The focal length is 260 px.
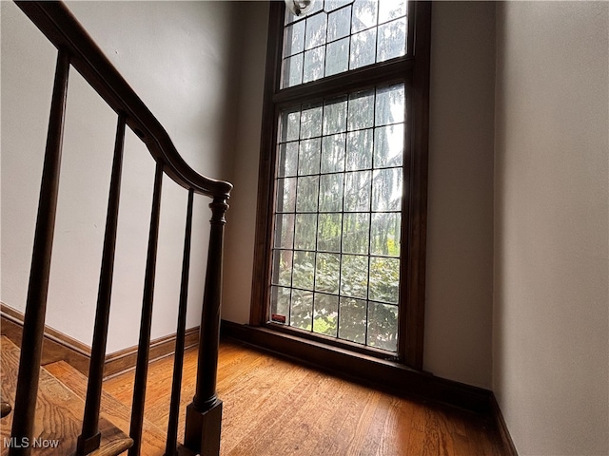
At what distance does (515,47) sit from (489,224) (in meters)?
0.85

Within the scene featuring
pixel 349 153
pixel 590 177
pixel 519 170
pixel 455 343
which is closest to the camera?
pixel 590 177

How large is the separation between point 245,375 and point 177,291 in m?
0.81

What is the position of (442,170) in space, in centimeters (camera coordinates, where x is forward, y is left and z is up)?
(161, -85, 35)

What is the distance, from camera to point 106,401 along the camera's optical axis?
103cm

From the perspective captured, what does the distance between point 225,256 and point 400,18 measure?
91.6 inches

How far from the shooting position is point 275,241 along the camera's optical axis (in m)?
2.26

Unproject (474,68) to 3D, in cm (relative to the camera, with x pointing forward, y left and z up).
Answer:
(158, -102, 96)

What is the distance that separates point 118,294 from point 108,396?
0.72 m

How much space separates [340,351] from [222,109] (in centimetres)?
221

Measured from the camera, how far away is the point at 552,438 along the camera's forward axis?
28.8 inches

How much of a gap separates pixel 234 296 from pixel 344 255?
1.08m

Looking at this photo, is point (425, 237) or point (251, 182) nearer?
point (425, 237)

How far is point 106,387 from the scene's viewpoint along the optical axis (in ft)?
4.89

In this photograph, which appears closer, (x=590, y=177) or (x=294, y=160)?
(x=590, y=177)

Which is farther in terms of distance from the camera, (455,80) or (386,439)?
(455,80)

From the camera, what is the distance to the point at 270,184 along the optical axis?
7.44 feet

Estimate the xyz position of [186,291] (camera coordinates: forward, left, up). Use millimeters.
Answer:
(854, 386, -206)

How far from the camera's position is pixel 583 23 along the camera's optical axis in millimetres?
627

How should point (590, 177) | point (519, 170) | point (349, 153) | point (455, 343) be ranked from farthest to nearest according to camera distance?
point (349, 153)
point (455, 343)
point (519, 170)
point (590, 177)

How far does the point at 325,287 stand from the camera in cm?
201

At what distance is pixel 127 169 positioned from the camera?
5.41 feet

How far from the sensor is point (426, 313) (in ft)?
5.21
